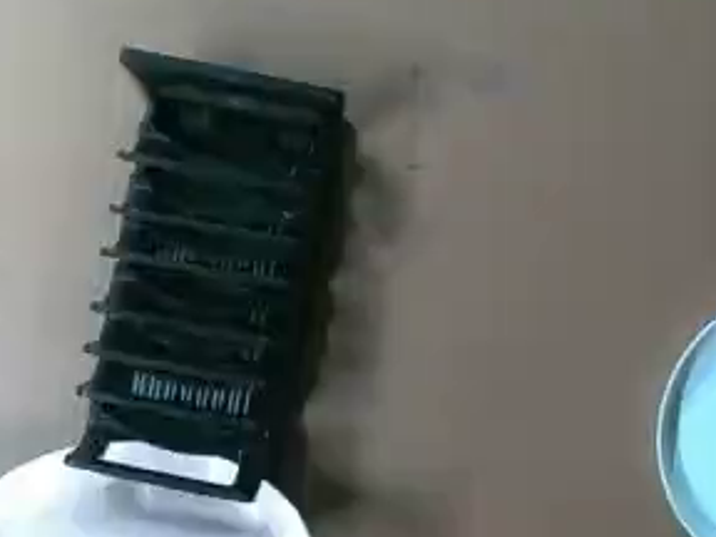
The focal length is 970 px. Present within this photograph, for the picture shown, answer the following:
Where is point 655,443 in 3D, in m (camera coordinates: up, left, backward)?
(-0.109, -0.184, -0.583)

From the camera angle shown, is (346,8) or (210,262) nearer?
(210,262)

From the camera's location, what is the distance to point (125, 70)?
59.5cm

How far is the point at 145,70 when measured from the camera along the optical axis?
53.7 cm

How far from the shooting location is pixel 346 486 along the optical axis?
0.58m

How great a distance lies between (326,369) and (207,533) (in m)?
0.12

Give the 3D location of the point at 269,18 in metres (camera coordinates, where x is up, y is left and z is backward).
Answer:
(0.147, 0.052, -0.595)

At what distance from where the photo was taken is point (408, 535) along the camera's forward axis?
0.58 metres

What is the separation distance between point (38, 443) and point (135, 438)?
3.03 inches

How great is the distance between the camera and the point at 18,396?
1.927ft

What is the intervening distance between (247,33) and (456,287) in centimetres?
19.6

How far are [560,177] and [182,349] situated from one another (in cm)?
24.7

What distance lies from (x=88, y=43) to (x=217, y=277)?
16.6 centimetres

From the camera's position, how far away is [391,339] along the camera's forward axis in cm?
58.7

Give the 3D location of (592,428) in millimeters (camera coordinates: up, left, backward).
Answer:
(-99, -145, -584)

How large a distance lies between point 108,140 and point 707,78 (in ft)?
1.19

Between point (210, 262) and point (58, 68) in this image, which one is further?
point (58, 68)

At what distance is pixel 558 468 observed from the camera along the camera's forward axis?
58.3cm

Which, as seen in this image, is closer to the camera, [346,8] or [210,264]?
[210,264]

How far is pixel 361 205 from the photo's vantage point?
1.935ft

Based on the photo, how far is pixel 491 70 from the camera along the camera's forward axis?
0.59 m
